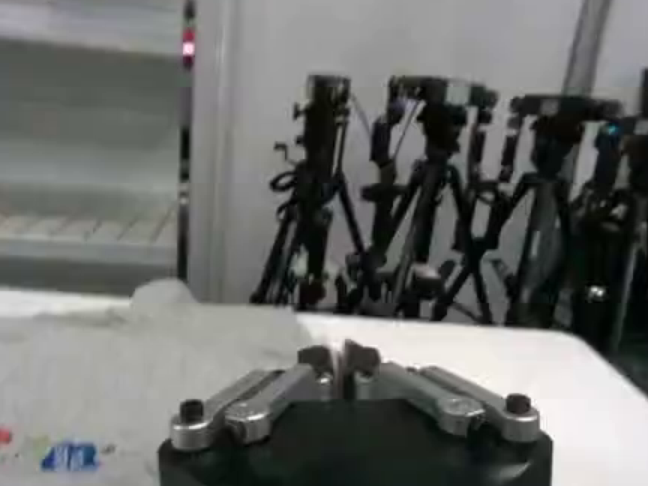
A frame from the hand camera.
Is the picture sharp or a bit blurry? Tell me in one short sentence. The picture is a bit blurry.
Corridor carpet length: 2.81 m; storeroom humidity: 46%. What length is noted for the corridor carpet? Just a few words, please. 2.81 m
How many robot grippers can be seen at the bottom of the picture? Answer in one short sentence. There is one gripper at the bottom.
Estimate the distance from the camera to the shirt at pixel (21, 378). 39.6 centimeters, roughly.
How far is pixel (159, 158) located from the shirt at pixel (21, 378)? About 91.4 centimeters.
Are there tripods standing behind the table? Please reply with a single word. Yes
